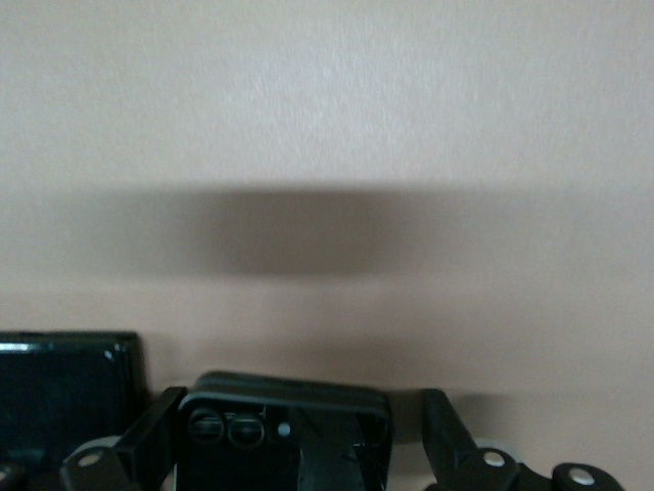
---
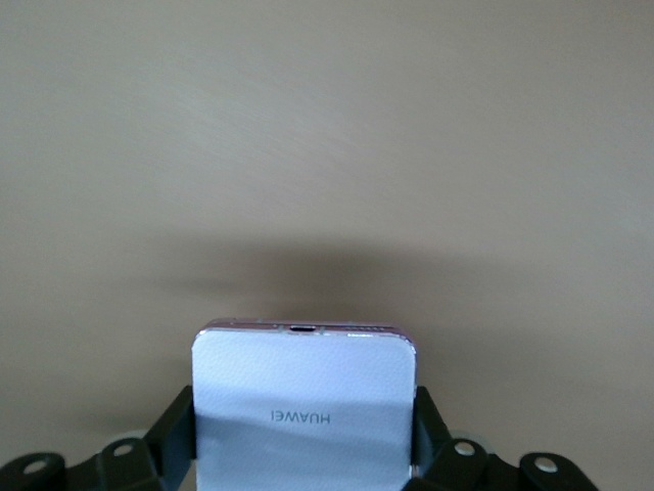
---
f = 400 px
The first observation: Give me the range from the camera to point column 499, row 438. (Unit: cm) 14.3
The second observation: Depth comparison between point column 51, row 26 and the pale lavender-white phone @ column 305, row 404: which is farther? point column 51, row 26
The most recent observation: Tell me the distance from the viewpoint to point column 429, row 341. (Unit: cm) 22.5
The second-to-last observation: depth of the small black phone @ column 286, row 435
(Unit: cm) 12.8
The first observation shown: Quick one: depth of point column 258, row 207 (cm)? 12.7
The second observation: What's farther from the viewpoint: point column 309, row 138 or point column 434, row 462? point column 309, row 138
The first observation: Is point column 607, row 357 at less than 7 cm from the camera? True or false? false
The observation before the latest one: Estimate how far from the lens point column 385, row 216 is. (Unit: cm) 12.8
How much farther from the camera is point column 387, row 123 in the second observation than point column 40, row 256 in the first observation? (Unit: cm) 7.6
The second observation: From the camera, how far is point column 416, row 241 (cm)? 21.7
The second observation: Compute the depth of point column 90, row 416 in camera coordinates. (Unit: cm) 21.8
